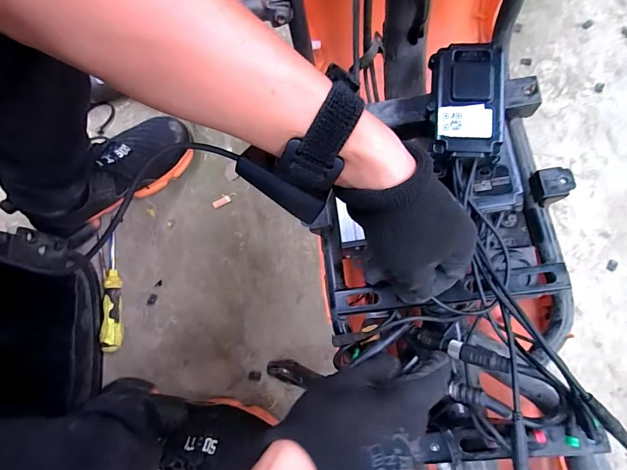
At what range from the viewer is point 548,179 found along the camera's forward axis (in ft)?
1.07

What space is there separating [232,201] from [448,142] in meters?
0.38

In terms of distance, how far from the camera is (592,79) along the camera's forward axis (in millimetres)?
639

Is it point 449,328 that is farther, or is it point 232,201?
point 232,201

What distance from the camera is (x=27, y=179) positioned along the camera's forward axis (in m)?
0.41

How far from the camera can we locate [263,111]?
194mm

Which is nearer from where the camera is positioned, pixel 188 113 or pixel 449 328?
pixel 188 113

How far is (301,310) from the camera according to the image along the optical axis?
0.57m

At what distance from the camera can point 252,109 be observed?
19.3cm

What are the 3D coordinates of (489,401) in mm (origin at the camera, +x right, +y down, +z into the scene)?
(134, 128, 280)

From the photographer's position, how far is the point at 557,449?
279 mm

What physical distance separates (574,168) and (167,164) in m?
0.66

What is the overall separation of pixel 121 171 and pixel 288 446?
46.6cm

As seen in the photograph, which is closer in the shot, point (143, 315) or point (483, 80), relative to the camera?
point (483, 80)

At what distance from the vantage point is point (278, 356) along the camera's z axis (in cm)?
54.8

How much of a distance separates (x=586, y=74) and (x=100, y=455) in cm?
86.5

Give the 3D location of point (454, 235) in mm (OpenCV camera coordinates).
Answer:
(90, 0, 233)

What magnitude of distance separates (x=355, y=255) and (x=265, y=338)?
262 mm

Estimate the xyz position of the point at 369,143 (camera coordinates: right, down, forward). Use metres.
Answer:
(0.031, -0.051, 0.203)

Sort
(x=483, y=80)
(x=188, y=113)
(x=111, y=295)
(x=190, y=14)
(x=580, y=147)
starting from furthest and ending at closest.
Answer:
(x=580, y=147) → (x=111, y=295) → (x=483, y=80) → (x=188, y=113) → (x=190, y=14)

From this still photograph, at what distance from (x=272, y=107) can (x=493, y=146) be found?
0.687ft

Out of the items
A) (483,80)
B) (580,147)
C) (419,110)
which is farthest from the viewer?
(580,147)

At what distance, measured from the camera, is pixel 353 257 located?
0.37 meters
